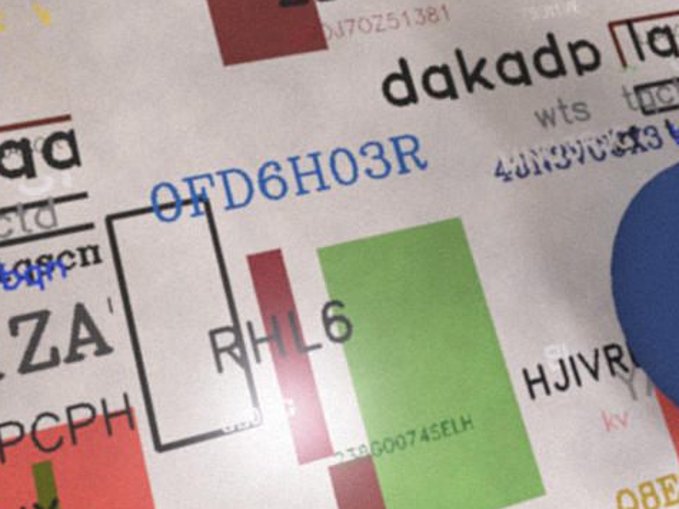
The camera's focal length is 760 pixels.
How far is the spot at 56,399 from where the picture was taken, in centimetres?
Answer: It's roughly 18.0 cm from the lens.
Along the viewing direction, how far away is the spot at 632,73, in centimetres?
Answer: It's about 23.7 cm away.
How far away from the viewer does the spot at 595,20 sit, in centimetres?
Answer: Somewhere near 23.9 cm.
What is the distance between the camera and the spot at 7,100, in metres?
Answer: Around 0.194 m.
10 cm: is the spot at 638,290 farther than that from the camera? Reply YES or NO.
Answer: YES.
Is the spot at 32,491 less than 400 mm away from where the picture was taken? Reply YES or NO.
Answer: YES.
